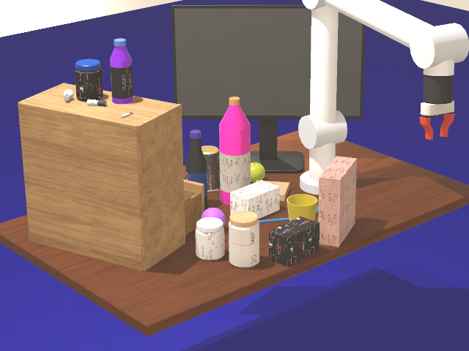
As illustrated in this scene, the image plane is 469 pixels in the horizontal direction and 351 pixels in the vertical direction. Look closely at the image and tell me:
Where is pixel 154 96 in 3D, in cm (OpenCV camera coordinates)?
(-44.6, -44.6, 649.2)

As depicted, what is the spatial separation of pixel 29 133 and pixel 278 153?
3.166 ft

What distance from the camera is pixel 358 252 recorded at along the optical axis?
15.123 feet

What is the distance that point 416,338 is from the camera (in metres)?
3.98

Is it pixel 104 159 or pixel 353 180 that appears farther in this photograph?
pixel 353 180

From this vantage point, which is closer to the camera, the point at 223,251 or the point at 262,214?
the point at 223,251

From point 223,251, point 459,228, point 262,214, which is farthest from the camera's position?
point 459,228

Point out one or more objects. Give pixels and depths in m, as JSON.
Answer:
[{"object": "cup", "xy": [301, 206], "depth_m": 3.087}, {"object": "monitor", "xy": [259, 69], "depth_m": 3.508}]

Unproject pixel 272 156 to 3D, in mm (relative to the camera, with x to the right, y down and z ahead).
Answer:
(118, -61, 3624)

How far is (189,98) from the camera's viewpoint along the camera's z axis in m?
3.55

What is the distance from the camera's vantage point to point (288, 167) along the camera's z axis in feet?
11.72

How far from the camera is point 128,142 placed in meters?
2.83

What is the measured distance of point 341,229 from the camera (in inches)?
120.77

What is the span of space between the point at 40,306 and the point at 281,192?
1285 mm

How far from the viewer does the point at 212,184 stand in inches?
134.57

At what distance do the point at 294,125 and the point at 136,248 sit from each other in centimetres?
316.8

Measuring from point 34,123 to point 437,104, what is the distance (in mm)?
1019

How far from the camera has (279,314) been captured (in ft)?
13.60
